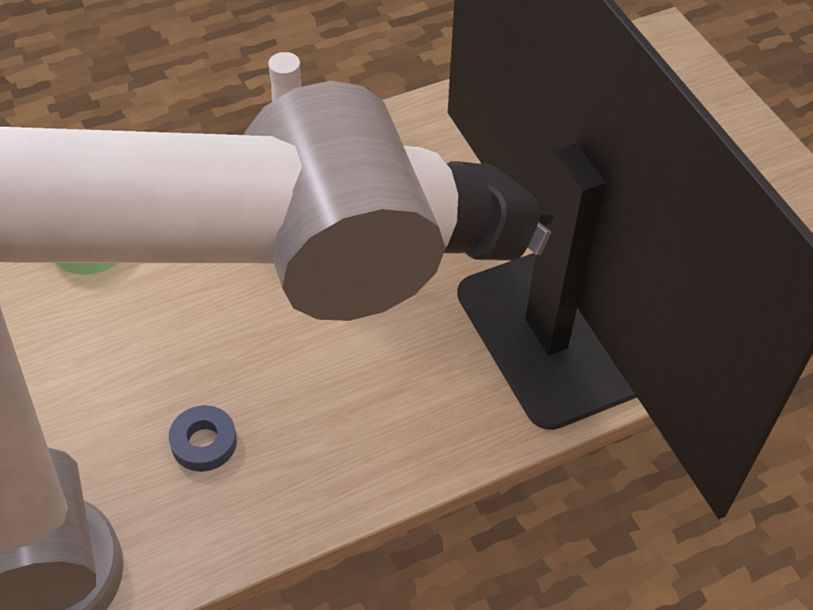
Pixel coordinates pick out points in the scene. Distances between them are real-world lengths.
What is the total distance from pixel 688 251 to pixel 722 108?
2.050 ft

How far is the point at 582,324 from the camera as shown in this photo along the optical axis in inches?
51.05

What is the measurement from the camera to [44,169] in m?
0.678

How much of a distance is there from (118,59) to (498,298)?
1588 millimetres

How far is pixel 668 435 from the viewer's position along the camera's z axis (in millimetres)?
1116

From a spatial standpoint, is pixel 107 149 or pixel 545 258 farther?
pixel 545 258

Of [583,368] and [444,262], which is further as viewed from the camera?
[444,262]

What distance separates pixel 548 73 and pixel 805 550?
3.800ft

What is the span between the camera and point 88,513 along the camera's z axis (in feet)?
3.679

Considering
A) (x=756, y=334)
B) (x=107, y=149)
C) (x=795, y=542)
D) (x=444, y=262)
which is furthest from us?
(x=795, y=542)

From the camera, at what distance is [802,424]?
2061 millimetres

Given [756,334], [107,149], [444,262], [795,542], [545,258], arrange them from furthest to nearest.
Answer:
[795,542], [444,262], [545,258], [756,334], [107,149]

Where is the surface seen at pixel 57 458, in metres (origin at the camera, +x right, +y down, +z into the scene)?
(-0.319, 0.141, 1.054)

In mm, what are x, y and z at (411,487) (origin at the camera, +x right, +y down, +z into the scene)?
(5, 187, 1183)

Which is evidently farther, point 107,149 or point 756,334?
point 756,334

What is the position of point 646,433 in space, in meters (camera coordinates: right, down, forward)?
(0.426, 0.228, 2.045)

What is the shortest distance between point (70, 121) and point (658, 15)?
1.376 meters

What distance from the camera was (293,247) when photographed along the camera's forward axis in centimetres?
70.5

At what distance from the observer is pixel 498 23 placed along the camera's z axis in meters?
1.169

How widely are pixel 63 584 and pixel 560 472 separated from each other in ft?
3.713

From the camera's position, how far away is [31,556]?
38.41 inches

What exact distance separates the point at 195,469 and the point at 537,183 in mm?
463

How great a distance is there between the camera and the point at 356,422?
1.227 metres
